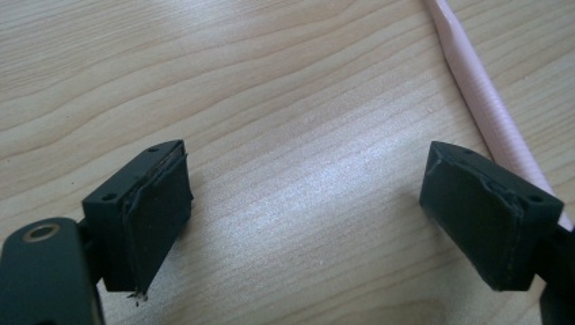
(1) What distance is pixel [532, 80] from the camera at? No need to be exact.
Solution: around 131 mm
(2) Measure the straight-line distance from pixel [551, 39] to pixel [532, 80]. No need to be exact.
Solution: around 30 mm
(3) I'd like the distance from the camera to pixel [350, 160]. No need to be exact.
Solution: around 114 mm
